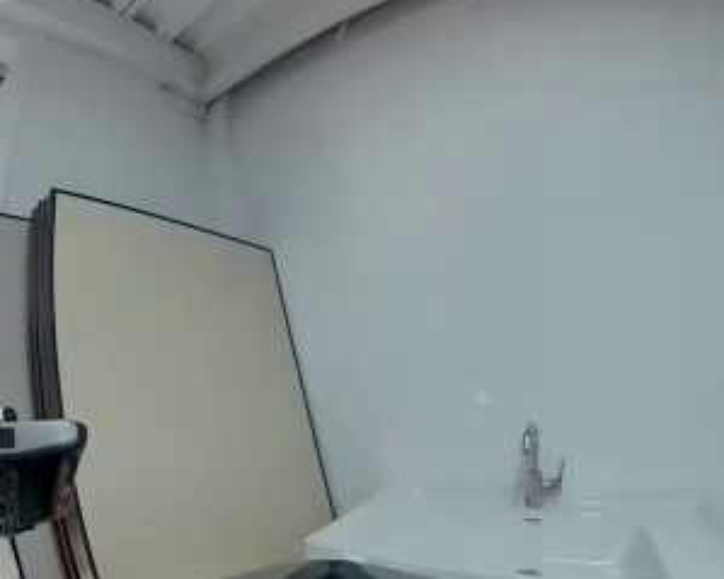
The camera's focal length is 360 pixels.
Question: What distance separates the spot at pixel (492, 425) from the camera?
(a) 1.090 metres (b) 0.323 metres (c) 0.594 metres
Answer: (a)

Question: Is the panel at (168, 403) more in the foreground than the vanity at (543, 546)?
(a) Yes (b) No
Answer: (b)

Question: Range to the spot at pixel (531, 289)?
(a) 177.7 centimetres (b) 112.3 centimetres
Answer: (b)

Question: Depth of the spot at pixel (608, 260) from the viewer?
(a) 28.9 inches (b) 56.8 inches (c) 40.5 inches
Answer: (c)

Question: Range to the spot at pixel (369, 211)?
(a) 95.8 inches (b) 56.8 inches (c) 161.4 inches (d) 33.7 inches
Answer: (b)

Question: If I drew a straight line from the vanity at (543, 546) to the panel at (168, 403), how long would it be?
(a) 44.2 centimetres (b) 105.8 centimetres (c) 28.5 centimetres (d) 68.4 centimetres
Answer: (b)

